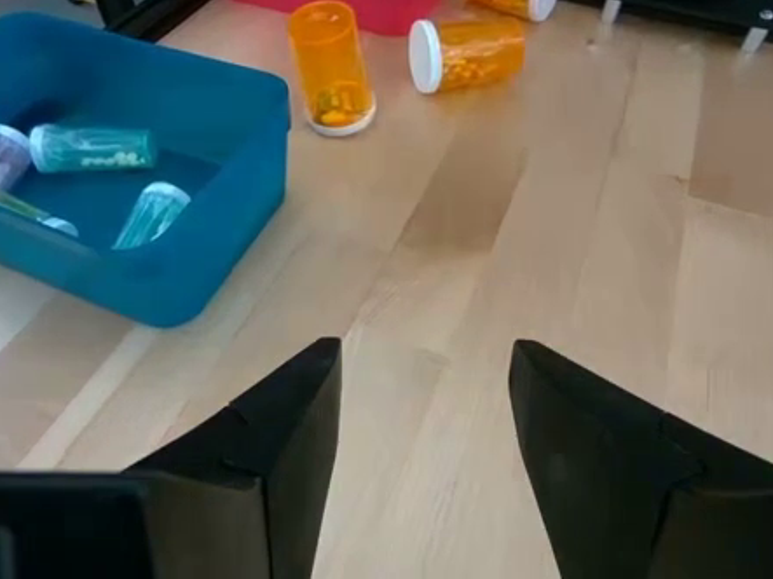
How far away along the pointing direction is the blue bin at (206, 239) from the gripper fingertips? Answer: The axial distance from the jaws to the blue bin at (206, 239) is 14.3 cm.
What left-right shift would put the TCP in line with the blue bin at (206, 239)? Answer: For the fingers to line up with the blue bin at (206, 239), the hand should shift 8.6 cm left.
